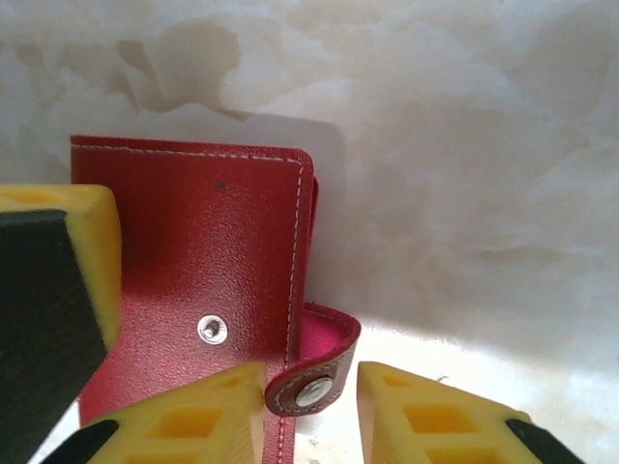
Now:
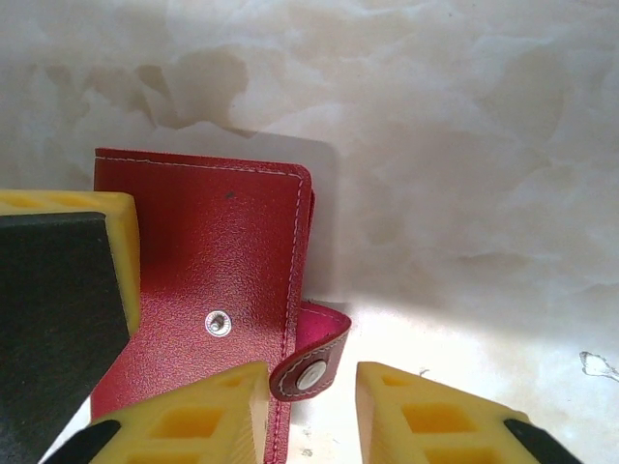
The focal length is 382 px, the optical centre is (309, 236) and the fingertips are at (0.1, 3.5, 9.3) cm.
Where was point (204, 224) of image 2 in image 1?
[193, 219]
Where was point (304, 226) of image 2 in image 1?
[306, 219]
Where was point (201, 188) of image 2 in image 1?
[188, 177]
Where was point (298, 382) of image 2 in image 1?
[298, 397]
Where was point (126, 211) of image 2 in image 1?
[95, 207]
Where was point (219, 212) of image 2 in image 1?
[209, 204]
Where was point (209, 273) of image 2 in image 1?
[200, 273]
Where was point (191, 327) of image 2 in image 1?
[183, 333]
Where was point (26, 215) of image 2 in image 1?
out of view
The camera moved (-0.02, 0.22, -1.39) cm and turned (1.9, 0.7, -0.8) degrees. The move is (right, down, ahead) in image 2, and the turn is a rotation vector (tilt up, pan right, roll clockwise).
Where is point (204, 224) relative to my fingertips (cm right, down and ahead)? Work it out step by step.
Match in image 1: (193, 219)
Lens distortion: small
With the camera's turn undone = (193, 219) rotated by (-1.9, -0.7, 0.8) degrees = (188, 230)
Disparity in x = 188 - 204 = -16 px
Pixels from centre = 188 - 309 = -121 px
Depth = (focal length * move right - pixels from centre * move ahead) / disparity = (382 * (-0.02) - (-121) * (-1.39)) / (-16) = (-7.64 - 168.19) / (-16) = -175.83 / (-16) = 11.0 cm
Right of the camera = (x - centre x) * depth / focal length = (204 - 309) * 11.0 / 382 = -3.0 cm
Down from the camera = (y - centre y) * depth / focal length = (224 - 236) * 11.0 / 382 = -0.3 cm
Offset = (right, down, depth) - fingertips = (-3.0, -0.3, 11.0) - (0.1, 3.5, 9.3) = (-3.1, -3.8, 1.7) cm
Would closing now pinch that exact spot? no
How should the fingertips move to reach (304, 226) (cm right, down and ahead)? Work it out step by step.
Match in image 1: (306, 219)
Lens distortion: small
With the camera's turn undone = (306, 219) rotated by (-1.9, -0.7, 0.8) degrees = (301, 232)
Disparity in y = 232 - 226 = 6 px, too small to triangulate
Depth ~ 11.5 cm
Right of the camera = (x - centre x) * depth / focal length = (304 - 309) * 11.5 / 382 = -0.2 cm
Down from the camera = (y - centre y) * depth / focal length = (226 - 236) * 11.5 / 382 = -0.3 cm
Offset = (right, down, depth) - fingertips = (-0.2, -0.3, 11.5) - (0.1, 3.5, 9.3) = (-0.3, -3.8, 2.2) cm
Would closing now pinch that exact spot? no
